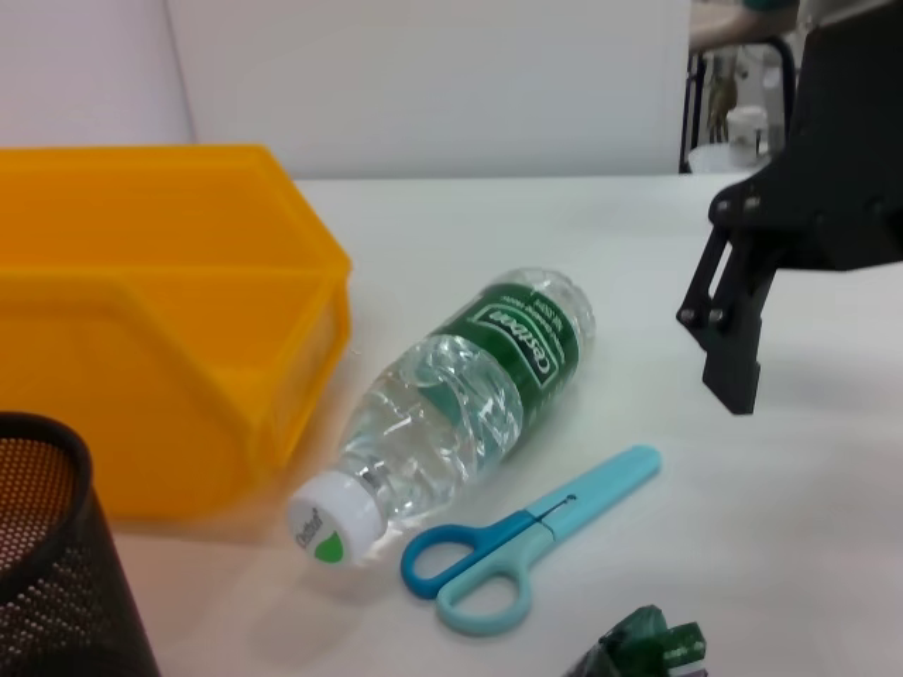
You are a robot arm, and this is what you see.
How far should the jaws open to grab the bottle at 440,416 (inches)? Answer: 2.3in
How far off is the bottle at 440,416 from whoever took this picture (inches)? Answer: 13.0in
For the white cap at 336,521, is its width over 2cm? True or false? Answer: true
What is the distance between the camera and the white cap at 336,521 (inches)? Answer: 11.4in
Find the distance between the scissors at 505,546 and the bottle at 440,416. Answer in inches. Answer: 2.1in
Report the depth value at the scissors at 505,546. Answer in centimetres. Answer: 32.2cm
